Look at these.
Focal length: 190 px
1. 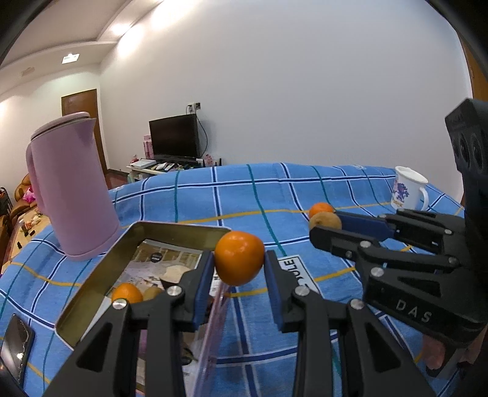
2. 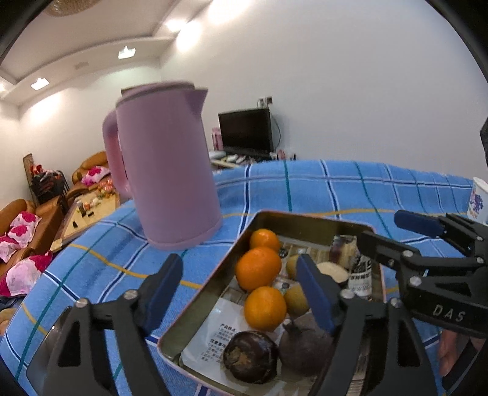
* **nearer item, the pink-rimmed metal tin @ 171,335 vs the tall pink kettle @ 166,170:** pink-rimmed metal tin
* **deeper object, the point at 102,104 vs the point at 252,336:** point at 102,104
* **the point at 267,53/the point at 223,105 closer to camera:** point at 267,53
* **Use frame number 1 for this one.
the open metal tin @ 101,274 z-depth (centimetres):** 16.6
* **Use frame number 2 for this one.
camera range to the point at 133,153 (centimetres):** 20.0
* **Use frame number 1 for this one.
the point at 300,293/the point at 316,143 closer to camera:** point at 300,293
